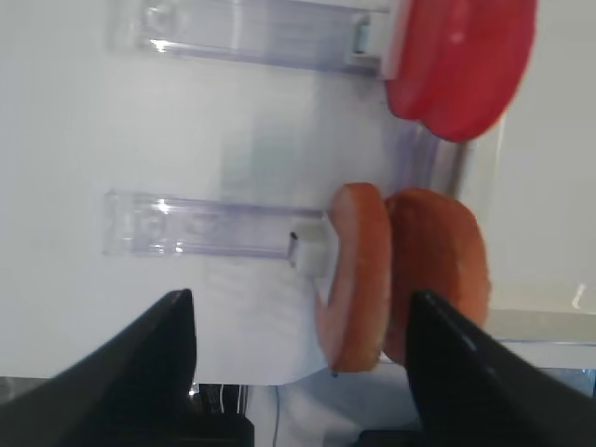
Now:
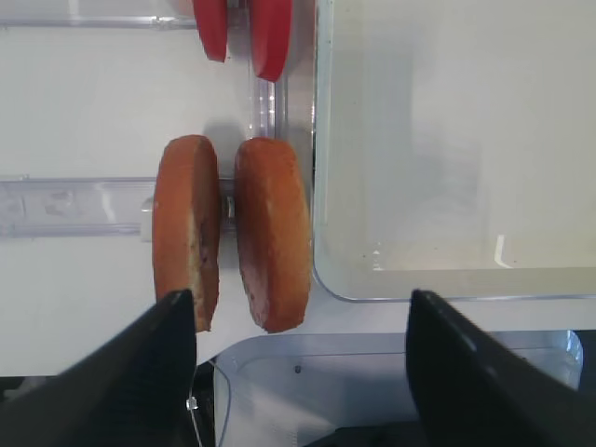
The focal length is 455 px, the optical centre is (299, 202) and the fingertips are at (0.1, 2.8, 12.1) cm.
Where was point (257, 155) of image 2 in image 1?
[435, 211]
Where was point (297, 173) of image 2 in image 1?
[480, 236]
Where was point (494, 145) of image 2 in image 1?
out of view
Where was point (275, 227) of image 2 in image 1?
[463, 286]
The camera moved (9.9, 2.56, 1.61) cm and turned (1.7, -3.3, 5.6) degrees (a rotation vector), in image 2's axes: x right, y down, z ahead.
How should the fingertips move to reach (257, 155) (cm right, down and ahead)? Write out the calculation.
Match in image 1: (435, 211)
Lens distortion: small
Without the rotation = (435, 211) rotated by (-1.7, 3.3, -5.6) degrees = (465, 210)
Shift in x = 465 - 257 = 208 px
Pixels from centre = 465 - 299 = 166 px
Depth = (focal length · move right - pixels from centre · move ahead) / shift = (455 · 9.9 - 166 · 1.61) / 208 = (4504.5 - 267.26) / 208 = 4237.24 / 208 = 20.4 cm
Right of the camera = (x - centre x) · depth / focal length = (257 - 299) · 20.4 / 455 = -1.9 cm
Down from the camera = (y - centre y) · depth / focal length = (155 - 202) · 20.4 / 455 = -2.1 cm
From the fingertips = (right, down, depth) - fingertips = (-1.9, -2.1, 20.4) - (0.1, 2.8, 12.1) = (-2.0, -4.9, 8.3) cm
Would the fingertips close on that exact spot? no
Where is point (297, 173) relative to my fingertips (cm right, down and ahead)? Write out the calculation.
Match in image 1: (480, 236)
Lens distortion: small
Without the rotation = (480, 236) rotated by (-1.7, 3.3, -5.6) degrees = (515, 231)
Shift in x = 515 - 297 = 218 px
Pixels from centre = 515 - 299 = 216 px
Depth = (focal length · move right - pixels from centre · move ahead) / shift = (455 · 9.9 - 216 · 1.61) / 218 = (4504.5 - 347.76) / 218 = 4156.74 / 218 = 19.1 cm
Right of the camera = (x - centre x) · depth / focal length = (297 - 299) · 19.1 / 455 = -0.1 cm
Down from the camera = (y - centre y) · depth / focal length = (173 - 202) · 19.1 / 455 = -1.2 cm
From the fingertips = (right, down, depth) - fingertips = (-0.1, -1.2, 19.1) - (0.1, 2.8, 12.1) = (-0.2, -4.0, 7.0) cm
Would the fingertips close on that exact spot? no
